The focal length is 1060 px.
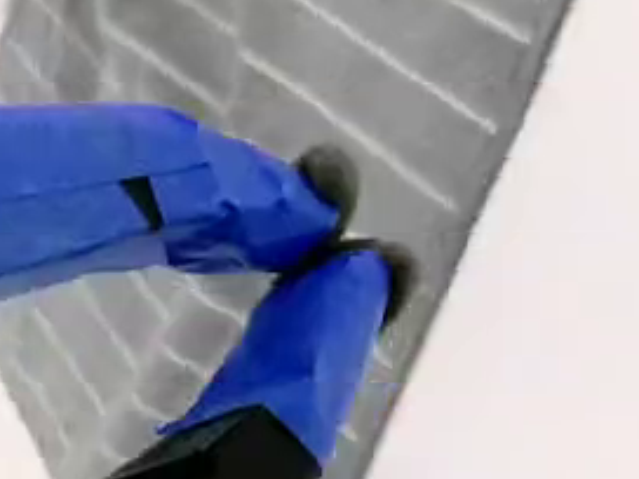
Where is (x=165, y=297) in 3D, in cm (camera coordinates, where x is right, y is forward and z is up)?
(-5.2, 37.6, -1.9)

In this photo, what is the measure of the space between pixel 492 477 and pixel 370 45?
0.122m

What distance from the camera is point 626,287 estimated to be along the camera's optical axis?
0.237m

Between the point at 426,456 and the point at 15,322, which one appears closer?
the point at 426,456

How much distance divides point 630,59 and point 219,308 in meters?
0.168

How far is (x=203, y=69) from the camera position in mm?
361

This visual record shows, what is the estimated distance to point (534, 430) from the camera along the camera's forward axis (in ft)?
0.853

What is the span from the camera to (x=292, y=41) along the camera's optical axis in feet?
1.069

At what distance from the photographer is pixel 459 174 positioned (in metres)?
0.273

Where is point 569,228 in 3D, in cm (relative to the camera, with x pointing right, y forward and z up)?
(5.9, 24.8, 0.2)

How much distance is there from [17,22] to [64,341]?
14.0cm

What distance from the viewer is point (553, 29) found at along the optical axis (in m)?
0.249

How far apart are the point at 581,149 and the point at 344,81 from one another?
86mm

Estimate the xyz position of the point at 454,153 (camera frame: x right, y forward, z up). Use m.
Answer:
(0.035, 0.274, 0.022)

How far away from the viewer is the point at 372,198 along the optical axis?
29.8cm

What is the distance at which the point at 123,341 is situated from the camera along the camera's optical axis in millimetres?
398

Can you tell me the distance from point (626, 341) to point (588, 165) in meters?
0.042

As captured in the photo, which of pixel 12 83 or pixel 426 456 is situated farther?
pixel 12 83

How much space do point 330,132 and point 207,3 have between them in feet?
0.259

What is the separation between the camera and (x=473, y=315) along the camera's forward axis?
273mm
